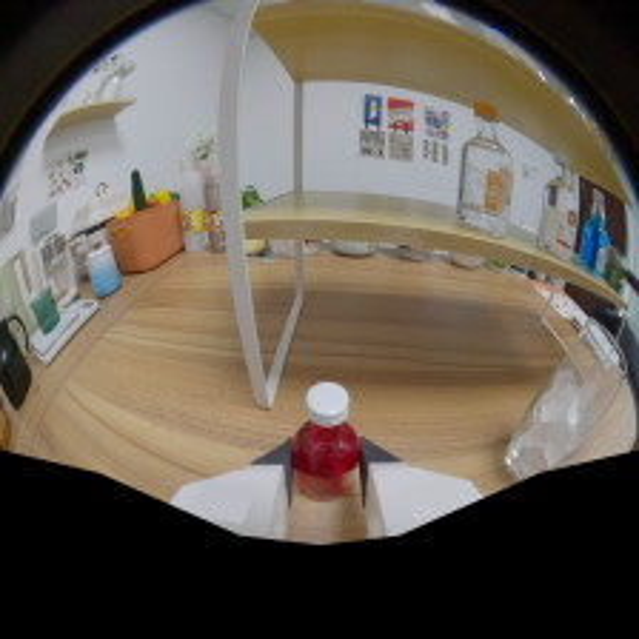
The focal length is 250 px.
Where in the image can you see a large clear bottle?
[486, 172]

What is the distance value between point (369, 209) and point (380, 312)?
0.210 m

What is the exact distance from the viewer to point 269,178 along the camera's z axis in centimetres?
165.6

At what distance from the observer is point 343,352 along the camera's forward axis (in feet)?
0.897

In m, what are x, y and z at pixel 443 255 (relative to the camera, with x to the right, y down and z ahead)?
(0.317, -0.169, 0.568)

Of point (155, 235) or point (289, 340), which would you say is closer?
point (289, 340)

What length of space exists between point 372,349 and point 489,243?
0.186 meters

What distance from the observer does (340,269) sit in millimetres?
472

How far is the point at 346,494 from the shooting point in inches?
5.62

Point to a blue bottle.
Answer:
[594,235]

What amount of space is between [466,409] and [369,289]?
0.827ft

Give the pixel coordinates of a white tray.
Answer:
[58, 320]

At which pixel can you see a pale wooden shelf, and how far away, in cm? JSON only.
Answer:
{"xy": [400, 221], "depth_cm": 12.2}

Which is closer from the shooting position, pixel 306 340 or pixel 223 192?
pixel 223 192

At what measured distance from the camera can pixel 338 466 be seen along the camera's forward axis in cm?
10.9

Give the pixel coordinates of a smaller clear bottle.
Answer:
[560, 215]

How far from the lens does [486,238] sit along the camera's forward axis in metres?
0.114

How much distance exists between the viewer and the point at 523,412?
0.184 metres

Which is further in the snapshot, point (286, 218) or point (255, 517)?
point (286, 218)

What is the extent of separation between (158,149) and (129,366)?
42.16 inches

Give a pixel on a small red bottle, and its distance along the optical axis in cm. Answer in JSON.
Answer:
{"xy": [326, 449], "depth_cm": 10.8}

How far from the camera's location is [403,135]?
1376 millimetres

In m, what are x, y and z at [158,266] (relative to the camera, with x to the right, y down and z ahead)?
(-0.397, -0.134, 0.510)
